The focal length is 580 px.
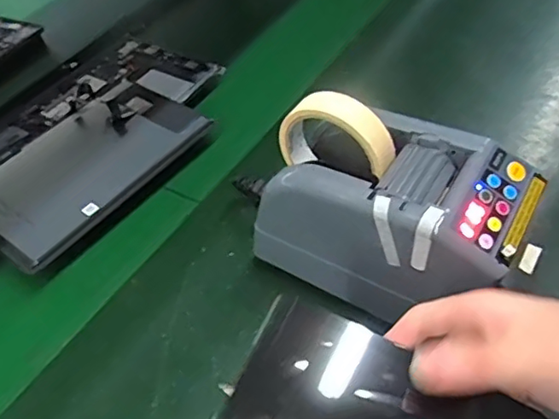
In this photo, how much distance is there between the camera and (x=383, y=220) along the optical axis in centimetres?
39.7

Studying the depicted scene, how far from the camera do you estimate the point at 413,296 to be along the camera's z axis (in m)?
0.44

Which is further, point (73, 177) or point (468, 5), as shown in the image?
point (468, 5)

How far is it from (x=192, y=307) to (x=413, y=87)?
36.5 centimetres

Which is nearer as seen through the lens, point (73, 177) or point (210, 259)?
point (210, 259)

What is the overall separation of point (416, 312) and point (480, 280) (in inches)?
2.47

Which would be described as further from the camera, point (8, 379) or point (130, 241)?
point (130, 241)

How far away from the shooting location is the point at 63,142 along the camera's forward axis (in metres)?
0.67

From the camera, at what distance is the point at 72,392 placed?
467 mm

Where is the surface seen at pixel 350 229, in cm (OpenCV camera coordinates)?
(5.3, 1.5, 43.0)

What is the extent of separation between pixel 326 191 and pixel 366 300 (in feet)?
0.37

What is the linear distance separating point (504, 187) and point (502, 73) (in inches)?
13.58

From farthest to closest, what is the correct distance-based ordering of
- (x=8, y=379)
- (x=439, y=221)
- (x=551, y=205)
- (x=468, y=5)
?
(x=468, y=5) > (x=551, y=205) > (x=8, y=379) > (x=439, y=221)

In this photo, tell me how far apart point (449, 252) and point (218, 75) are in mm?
431

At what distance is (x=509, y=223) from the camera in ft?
1.28

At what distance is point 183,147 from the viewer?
0.64 meters

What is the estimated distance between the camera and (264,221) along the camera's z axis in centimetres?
49.2

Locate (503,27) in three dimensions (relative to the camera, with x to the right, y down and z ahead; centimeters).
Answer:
(30.6, -24.9, 77.5)

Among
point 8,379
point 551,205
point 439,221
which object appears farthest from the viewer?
point 551,205

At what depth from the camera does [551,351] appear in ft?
0.93

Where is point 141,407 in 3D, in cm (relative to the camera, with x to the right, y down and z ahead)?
(-10.8, 15.6, 46.3)

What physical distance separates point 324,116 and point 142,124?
1.022 feet

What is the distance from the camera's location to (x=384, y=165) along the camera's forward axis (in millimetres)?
424
